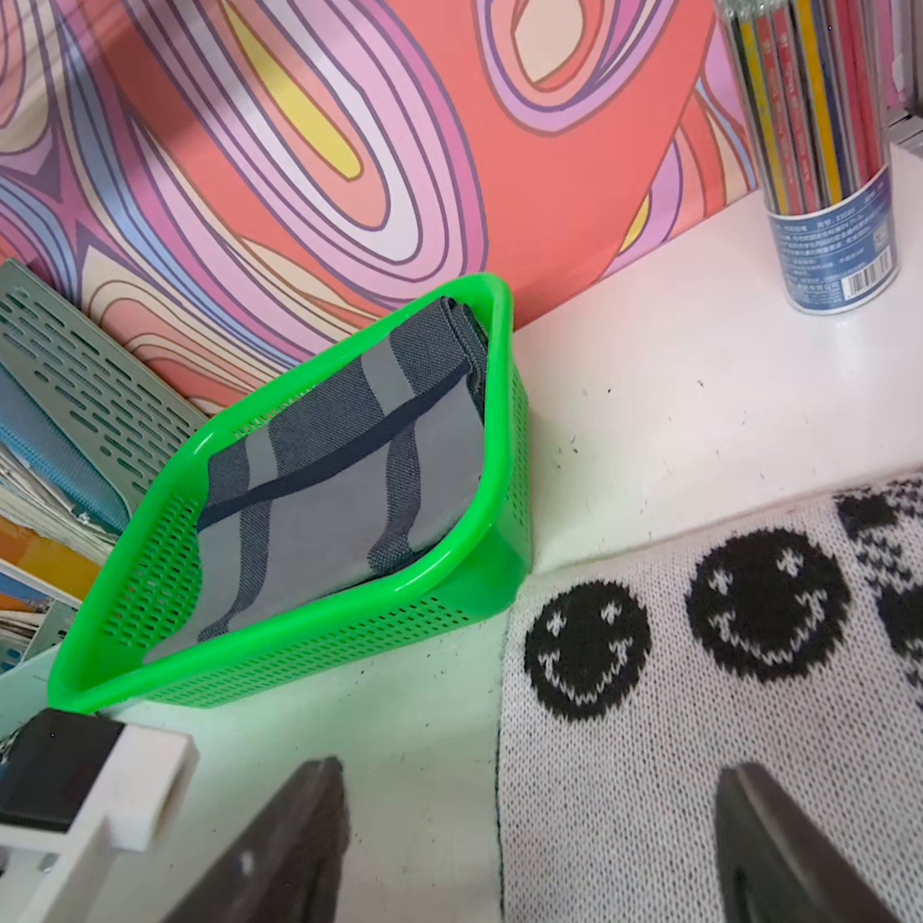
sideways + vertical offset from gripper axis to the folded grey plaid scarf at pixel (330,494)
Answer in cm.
16.9 cm to the left, 12.2 cm down

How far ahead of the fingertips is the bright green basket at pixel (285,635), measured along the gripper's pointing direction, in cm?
Around 16.5 cm

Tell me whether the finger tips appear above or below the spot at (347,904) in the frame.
Above

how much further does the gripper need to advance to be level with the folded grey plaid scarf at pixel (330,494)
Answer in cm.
Around 32.4 cm

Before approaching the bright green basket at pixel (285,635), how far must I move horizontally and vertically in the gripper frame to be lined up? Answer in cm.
13.6 cm to the left, 11.4 cm down

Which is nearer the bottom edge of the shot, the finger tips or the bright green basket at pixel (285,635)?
The finger tips

